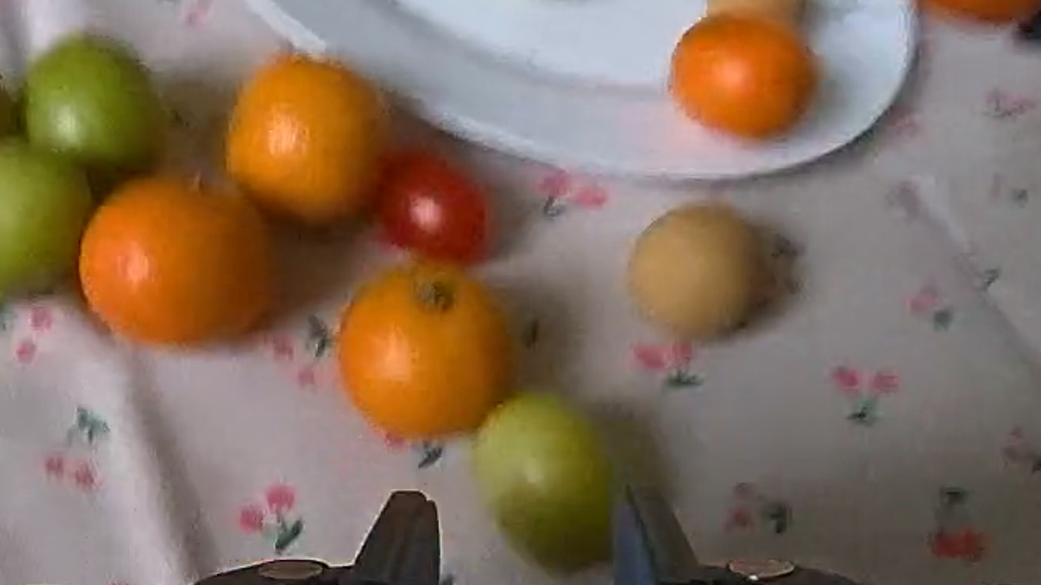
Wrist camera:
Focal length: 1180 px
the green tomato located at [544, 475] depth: 0.188 m
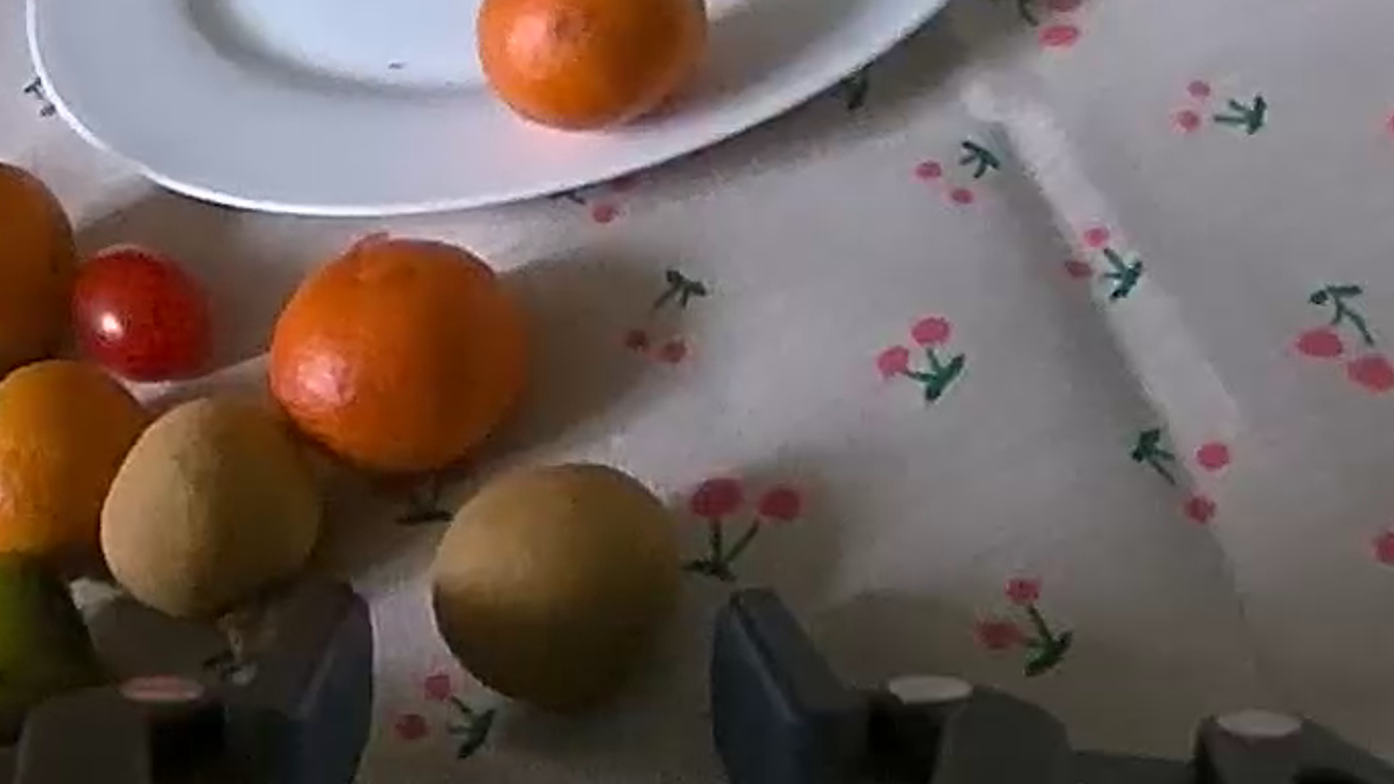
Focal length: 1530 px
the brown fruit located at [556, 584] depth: 0.162 m
